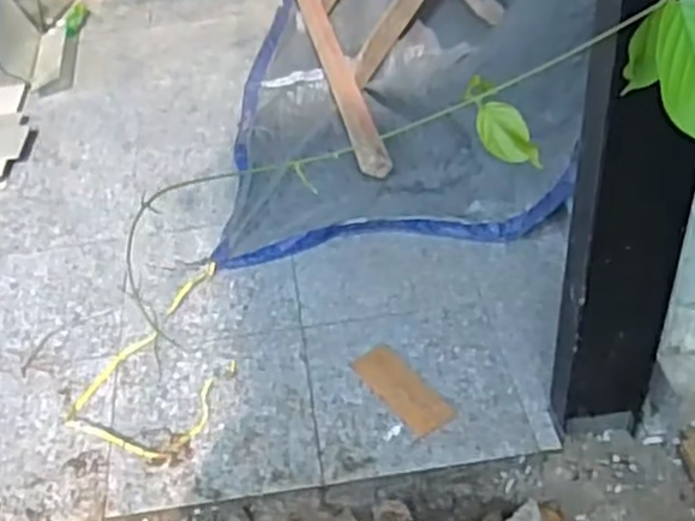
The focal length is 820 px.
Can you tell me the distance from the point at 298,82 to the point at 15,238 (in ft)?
2.984

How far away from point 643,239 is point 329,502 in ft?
2.316

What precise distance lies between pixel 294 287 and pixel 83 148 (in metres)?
0.873

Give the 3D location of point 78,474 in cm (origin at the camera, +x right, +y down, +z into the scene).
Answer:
(-49.4, 39.4, 149.4)

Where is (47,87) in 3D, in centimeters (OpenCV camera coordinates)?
(-91.7, -53.0, 248.3)

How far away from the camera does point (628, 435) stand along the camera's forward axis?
4.943 feet

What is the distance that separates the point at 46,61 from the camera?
8.404 feet

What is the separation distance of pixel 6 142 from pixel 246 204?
0.760 metres

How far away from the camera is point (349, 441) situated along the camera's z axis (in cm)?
151.8

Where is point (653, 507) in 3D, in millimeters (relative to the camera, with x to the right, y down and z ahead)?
(526, 424, 1426)

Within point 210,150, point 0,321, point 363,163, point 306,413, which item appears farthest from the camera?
point 210,150

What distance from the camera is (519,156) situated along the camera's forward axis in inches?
23.00

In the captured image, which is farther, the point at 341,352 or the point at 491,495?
the point at 341,352

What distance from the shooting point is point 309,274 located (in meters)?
1.840

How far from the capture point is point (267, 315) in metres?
1.759

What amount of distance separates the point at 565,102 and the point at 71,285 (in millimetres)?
1148

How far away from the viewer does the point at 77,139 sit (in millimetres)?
2318

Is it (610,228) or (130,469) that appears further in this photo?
(130,469)

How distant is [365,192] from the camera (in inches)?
81.46

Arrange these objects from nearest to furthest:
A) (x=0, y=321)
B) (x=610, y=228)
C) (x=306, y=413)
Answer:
(x=610, y=228)
(x=306, y=413)
(x=0, y=321)

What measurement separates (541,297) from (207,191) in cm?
88.1

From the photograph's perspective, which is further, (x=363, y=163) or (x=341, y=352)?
(x=363, y=163)

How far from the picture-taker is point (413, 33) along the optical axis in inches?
91.55
